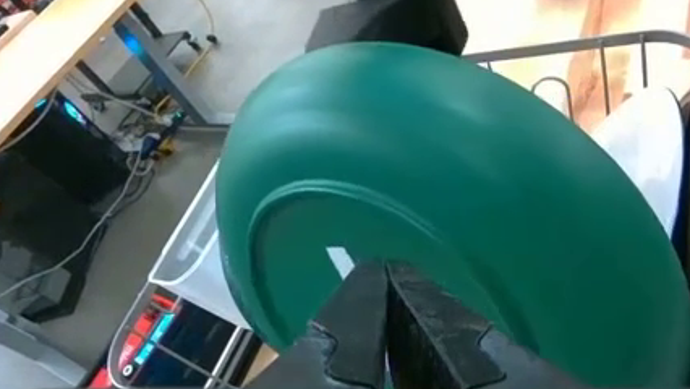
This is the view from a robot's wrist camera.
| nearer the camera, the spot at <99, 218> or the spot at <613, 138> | the spot at <613, 138> |
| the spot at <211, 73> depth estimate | 2.89 meters |
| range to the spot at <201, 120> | 2.44 meters |
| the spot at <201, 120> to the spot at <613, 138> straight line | 2.33 meters |
